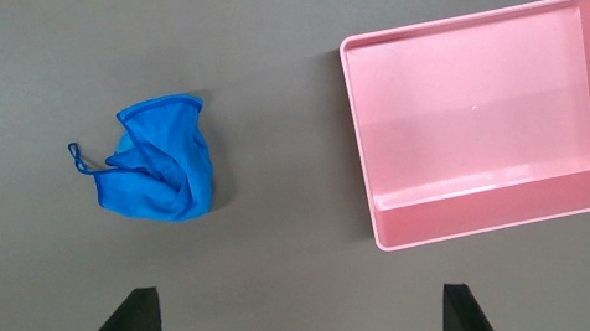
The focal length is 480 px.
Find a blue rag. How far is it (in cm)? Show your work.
Position in the image: (159, 176)
Edge pixels: (81, 173), (207, 153)
Span in the image = sqrt((207 - 81)**2 + (173 - 153)**2) = 128 px
True span ~ 17.0 cm
Distance from the camera = focal length * true span / span in the image = 480 * 17.0 / 128 = 63.8 cm
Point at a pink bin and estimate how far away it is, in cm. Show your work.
Position in the image: (500, 118)
Edge pixels: (487, 13), (527, 222)
Span in the image = sqrt((527 - 487)**2 + (222 - 13)**2) = 213 px
True span ~ 25.7 cm
Distance from the camera = focal length * true span / span in the image = 480 * 25.7 / 213 = 57.9 cm
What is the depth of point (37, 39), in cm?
59.3
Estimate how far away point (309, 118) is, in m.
0.615
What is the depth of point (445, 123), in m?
0.616
